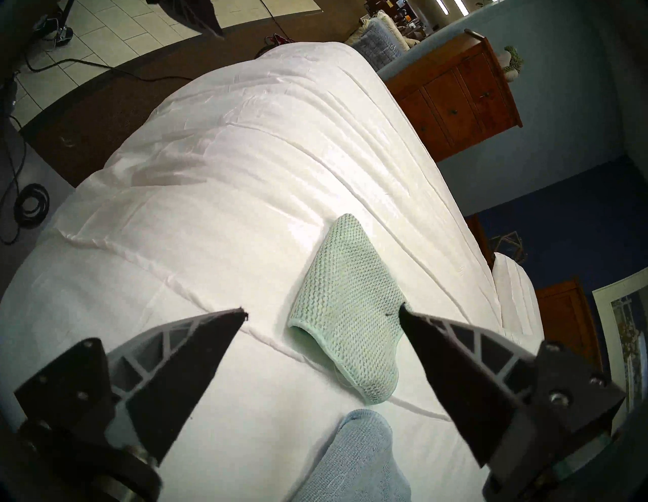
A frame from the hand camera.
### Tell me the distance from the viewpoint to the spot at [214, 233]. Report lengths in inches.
7.2

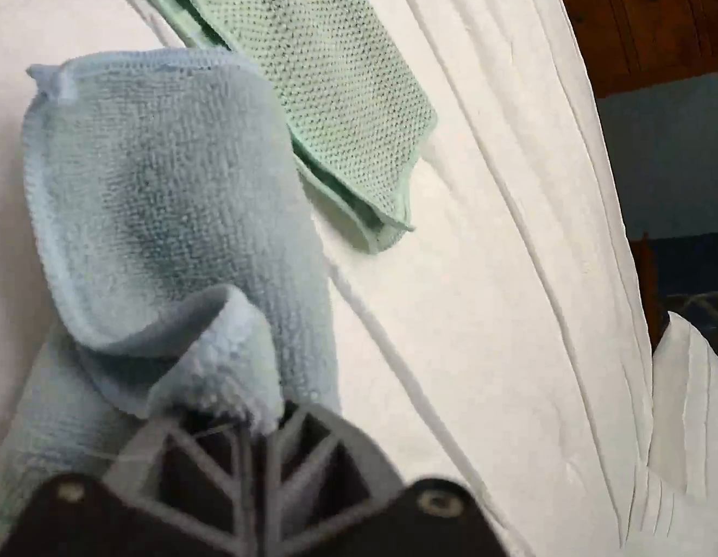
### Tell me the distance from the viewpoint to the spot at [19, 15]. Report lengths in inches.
5.6

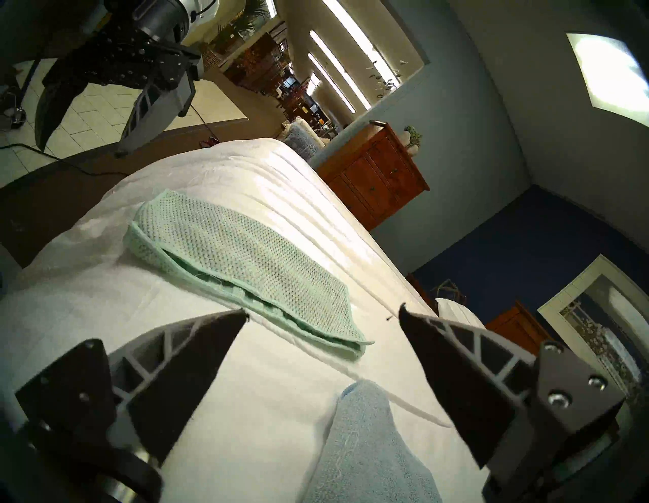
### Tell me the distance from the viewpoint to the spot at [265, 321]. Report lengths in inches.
7.9

